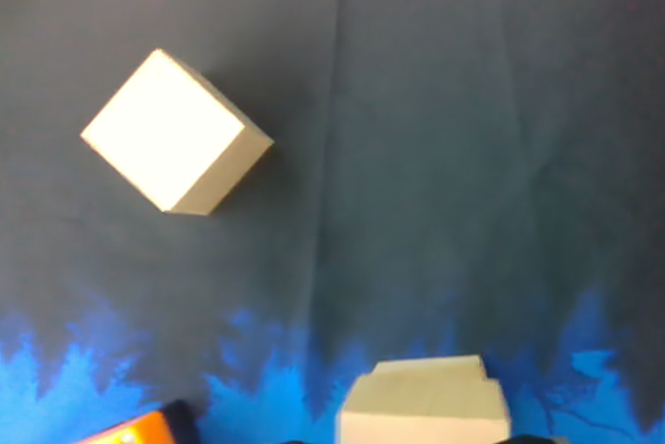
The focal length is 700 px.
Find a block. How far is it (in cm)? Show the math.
Location: (167, 132)
Opposite edges: (121, 89), (231, 188)
Size in the image = √((231 - 121)² + (188 - 89)²) = 148 px
Physical size ≈ 7.9 cm
Distance from the camera = focal length · physical size / size in the image = 700 · 7.9 / 148 = 37.4 cm
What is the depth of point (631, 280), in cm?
41.2
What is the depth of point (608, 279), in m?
0.41
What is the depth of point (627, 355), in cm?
41.3
